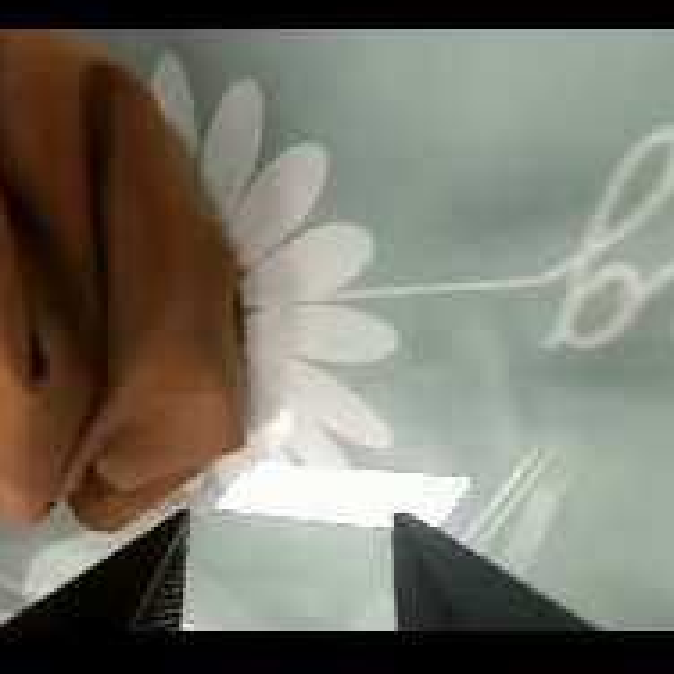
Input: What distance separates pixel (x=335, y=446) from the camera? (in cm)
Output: 22.4 cm.
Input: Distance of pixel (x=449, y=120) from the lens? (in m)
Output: It's roughly 0.172 m from the lens.
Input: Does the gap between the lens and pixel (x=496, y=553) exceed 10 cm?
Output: Yes
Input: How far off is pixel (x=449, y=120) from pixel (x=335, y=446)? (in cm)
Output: 9.4 cm
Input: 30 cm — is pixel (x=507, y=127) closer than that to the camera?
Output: Yes
